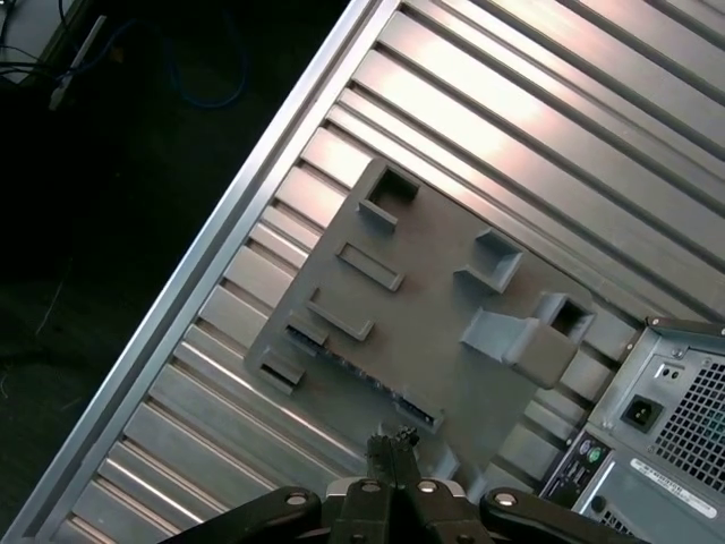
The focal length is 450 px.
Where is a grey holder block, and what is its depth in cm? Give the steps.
Pixel: (525, 345)
Opposite edges: (508, 364), (533, 319)
Apparent span = sqrt((533 - 508)**2 + (364 - 319)**2) = 51 px
Physical span ~ 2.7 cm
Depth = focal length * physical span / apparent span = 450 * 2.7 / 51 = 23.8 cm
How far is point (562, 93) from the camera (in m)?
0.373
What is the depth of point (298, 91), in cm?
38.1
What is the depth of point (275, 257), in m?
0.383
